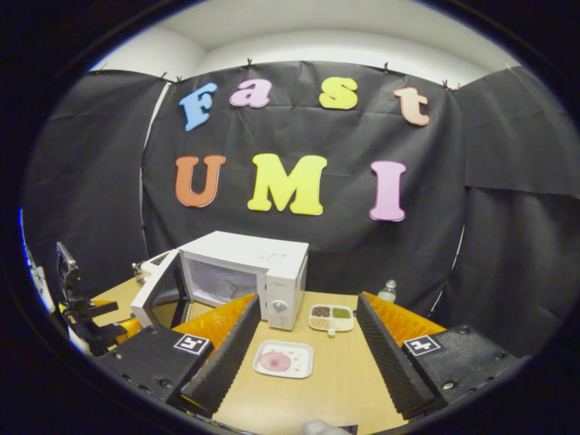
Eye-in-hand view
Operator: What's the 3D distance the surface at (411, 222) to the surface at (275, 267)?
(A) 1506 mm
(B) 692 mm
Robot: B
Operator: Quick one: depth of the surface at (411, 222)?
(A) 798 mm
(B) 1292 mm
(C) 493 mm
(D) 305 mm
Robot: A
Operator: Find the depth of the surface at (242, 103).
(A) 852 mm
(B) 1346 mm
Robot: A
